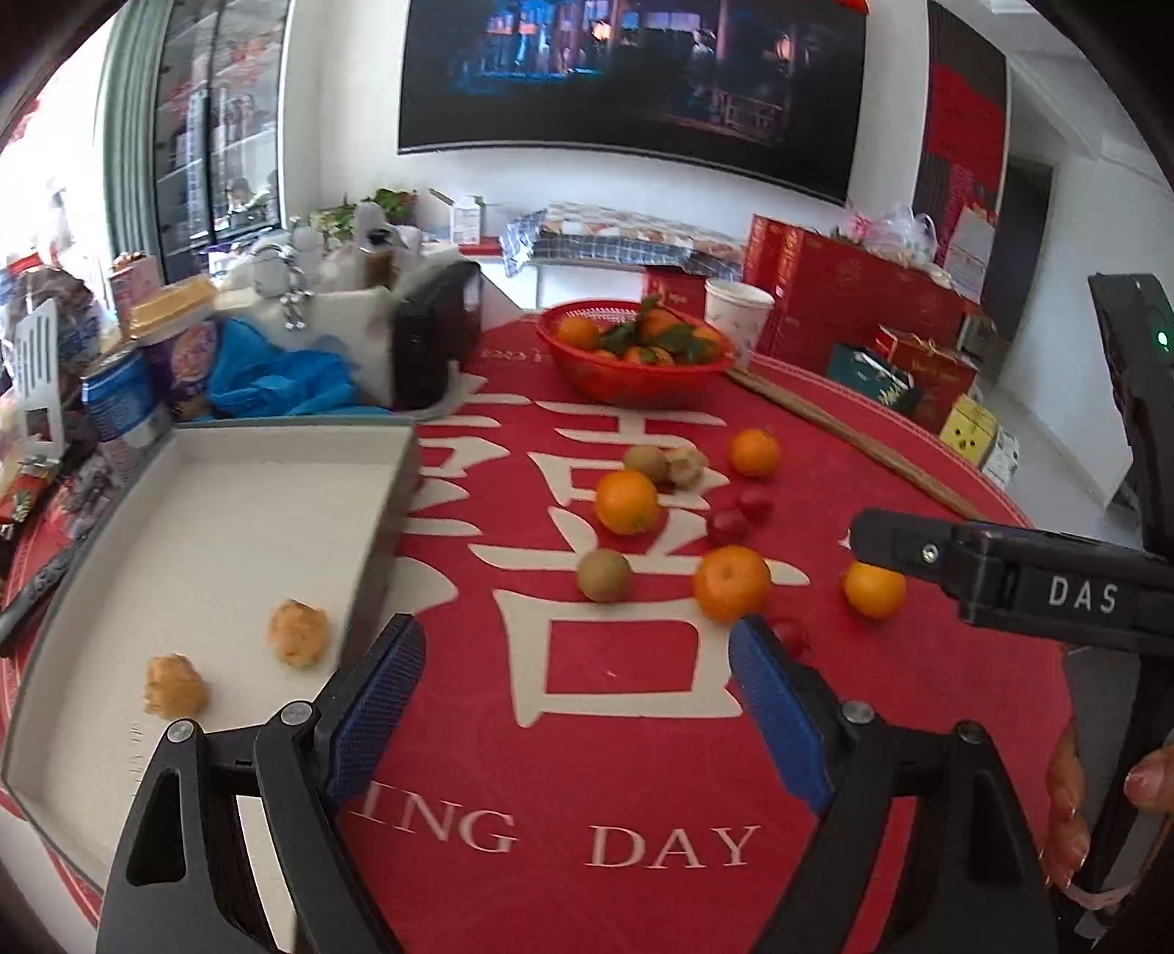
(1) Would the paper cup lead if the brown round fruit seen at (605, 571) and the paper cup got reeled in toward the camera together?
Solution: no
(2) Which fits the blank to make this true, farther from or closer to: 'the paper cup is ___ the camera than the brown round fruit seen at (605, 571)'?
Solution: farther from
